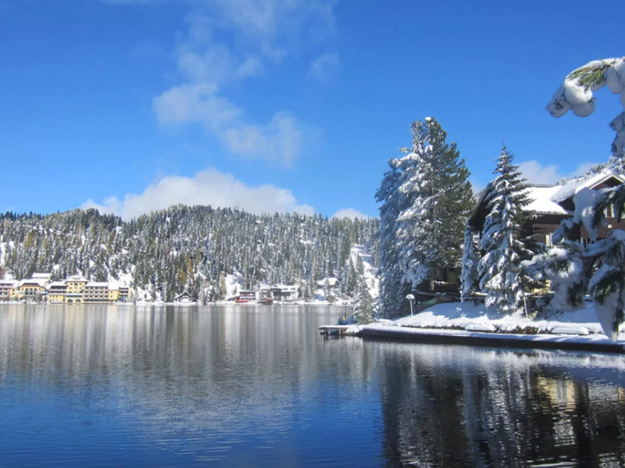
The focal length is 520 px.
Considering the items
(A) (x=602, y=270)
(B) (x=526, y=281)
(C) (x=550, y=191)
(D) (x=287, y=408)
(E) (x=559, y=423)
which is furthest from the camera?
(C) (x=550, y=191)

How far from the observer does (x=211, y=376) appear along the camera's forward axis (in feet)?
86.2

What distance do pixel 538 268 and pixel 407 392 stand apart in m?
15.8

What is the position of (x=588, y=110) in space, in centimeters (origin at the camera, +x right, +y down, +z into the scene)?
(321, -144, 602)

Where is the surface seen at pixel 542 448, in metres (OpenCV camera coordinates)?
(5.88, 5.48, 13.18)

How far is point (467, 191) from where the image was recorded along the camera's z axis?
5167 cm

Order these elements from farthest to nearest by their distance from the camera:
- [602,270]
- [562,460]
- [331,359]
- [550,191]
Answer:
[550,191], [331,359], [562,460], [602,270]

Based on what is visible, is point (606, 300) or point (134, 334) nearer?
point (606, 300)

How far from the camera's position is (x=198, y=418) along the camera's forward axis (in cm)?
1732

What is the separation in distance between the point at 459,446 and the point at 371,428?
9.99 feet

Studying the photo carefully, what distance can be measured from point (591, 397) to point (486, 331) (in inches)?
772

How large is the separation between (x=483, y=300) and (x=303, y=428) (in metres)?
31.5

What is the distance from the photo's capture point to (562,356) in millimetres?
29364

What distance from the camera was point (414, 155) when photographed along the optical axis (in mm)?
51716

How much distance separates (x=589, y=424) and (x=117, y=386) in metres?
18.8

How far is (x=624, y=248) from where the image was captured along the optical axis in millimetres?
6300

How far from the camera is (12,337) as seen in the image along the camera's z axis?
1896 inches

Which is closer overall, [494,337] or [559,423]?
[559,423]

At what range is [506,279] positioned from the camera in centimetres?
3891

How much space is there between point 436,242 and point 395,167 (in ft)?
39.6

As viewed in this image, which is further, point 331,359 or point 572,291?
point 331,359

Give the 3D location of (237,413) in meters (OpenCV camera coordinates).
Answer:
(-2.59, 6.20, 17.90)

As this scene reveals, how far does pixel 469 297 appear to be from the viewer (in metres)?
43.9
